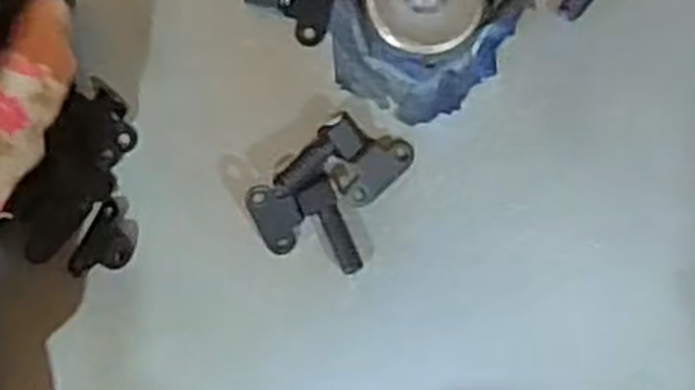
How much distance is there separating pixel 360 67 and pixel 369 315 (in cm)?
8.8

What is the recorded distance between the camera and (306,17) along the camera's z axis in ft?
1.122

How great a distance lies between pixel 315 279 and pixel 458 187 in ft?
0.197

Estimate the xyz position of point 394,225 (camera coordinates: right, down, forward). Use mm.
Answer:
(17, 11, 338)

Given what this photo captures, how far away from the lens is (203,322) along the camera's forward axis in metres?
0.335

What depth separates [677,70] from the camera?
1.122 ft

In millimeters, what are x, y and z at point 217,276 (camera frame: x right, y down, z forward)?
(-46, 29, 337)

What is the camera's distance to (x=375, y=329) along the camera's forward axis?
1.104 feet

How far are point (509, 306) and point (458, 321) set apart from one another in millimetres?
19

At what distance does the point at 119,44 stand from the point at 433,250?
0.134 metres

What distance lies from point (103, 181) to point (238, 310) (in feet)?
0.219

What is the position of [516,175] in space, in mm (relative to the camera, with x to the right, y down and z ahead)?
(60, -7, 341)

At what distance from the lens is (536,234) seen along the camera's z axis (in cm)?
34.1

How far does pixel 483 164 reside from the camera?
13.39 inches

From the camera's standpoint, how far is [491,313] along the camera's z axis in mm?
340

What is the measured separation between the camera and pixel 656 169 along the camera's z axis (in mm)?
343

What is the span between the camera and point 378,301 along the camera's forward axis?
1.106 ft

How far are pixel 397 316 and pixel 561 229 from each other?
66 millimetres
